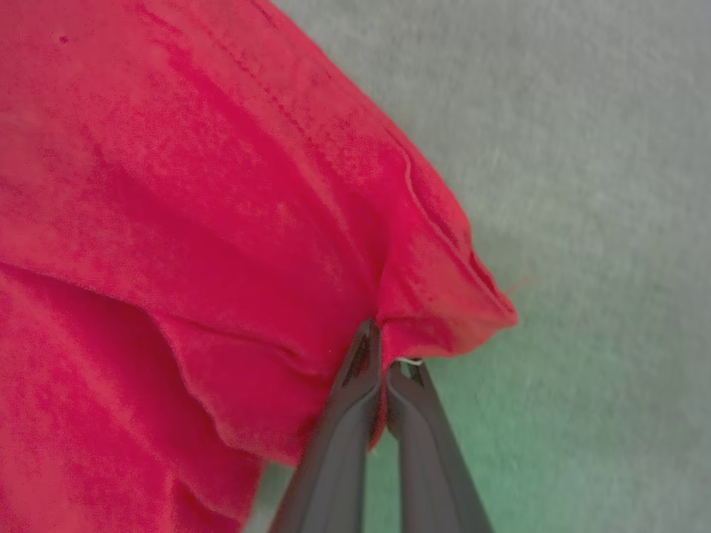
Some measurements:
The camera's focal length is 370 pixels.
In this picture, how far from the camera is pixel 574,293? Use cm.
Close to 12.9cm.

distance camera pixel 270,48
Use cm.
11.7cm or so.

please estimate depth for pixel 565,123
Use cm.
13.3cm from the camera.

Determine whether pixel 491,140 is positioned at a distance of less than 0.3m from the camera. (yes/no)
yes

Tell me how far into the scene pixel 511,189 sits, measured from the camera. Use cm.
That's 12.7cm.

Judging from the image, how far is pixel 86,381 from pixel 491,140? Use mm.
Approximately 146mm.

